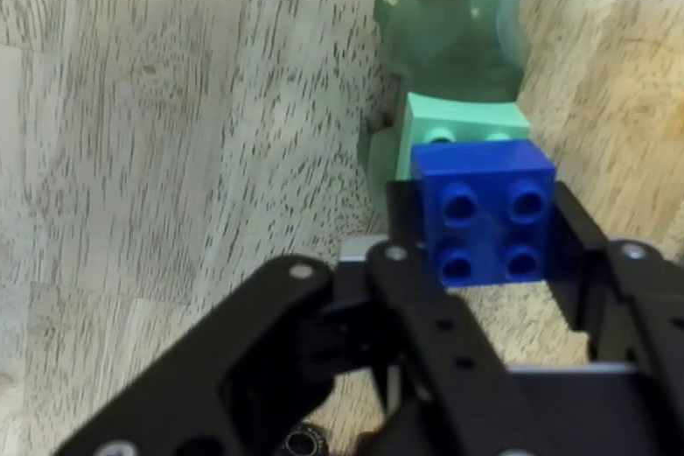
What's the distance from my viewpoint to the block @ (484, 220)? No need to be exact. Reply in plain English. The block @ (484, 220) sits 0.15m from the camera.
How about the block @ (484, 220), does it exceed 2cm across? yes
